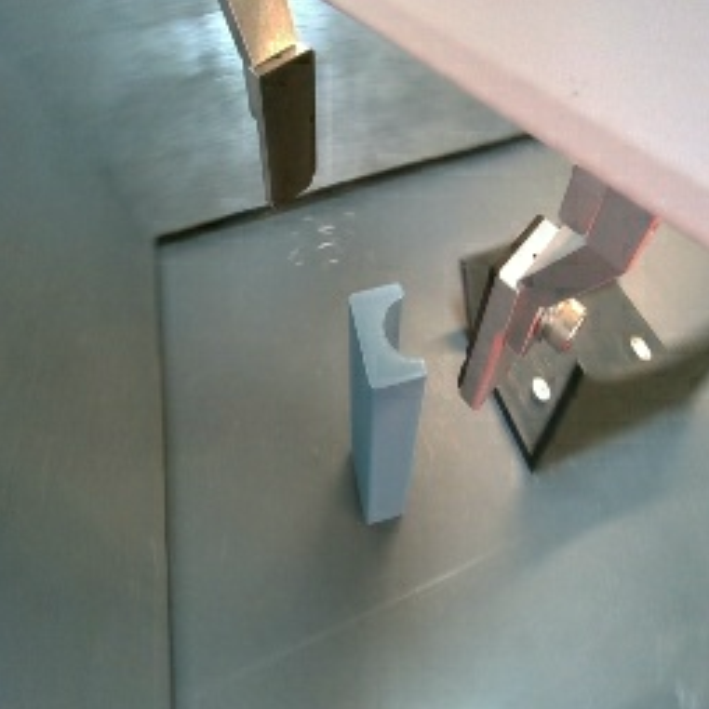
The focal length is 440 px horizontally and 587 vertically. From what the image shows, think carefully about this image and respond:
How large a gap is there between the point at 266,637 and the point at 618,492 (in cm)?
20.5

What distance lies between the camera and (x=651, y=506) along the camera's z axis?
249 millimetres

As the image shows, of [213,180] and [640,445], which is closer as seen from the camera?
[640,445]

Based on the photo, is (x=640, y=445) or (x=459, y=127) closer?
(x=640, y=445)

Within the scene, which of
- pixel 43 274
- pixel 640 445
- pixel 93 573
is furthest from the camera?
pixel 640 445

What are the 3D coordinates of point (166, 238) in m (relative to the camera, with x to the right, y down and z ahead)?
(-0.152, -0.070, 0.348)

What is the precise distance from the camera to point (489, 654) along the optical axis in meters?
0.214

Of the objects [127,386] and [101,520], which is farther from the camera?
[127,386]

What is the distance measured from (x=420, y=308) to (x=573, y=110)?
0.842 ft

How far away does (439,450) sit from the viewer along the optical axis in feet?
0.871

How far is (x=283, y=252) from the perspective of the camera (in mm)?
347

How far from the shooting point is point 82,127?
32.5 centimetres

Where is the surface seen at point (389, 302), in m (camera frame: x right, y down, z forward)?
(0.015, -0.016, 0.186)

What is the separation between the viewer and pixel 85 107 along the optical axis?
325 millimetres

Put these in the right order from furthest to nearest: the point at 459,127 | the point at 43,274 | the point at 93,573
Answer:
the point at 459,127 > the point at 43,274 > the point at 93,573

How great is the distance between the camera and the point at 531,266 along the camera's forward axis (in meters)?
0.103

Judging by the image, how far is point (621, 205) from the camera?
0.082 metres

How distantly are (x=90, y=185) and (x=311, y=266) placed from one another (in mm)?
166

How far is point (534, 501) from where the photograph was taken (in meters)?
0.251

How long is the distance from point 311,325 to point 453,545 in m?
0.146

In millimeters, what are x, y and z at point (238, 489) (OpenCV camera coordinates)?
(-68, 59, 254)

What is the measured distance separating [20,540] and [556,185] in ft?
1.363

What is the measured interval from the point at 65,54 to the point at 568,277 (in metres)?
0.378
